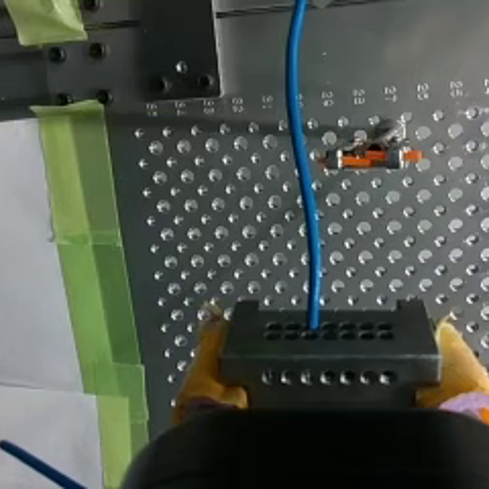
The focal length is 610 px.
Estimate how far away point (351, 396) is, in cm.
11.7
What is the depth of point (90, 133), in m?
0.425
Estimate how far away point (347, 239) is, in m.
0.414
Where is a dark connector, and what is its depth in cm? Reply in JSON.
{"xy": [333, 371], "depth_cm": 11.6}
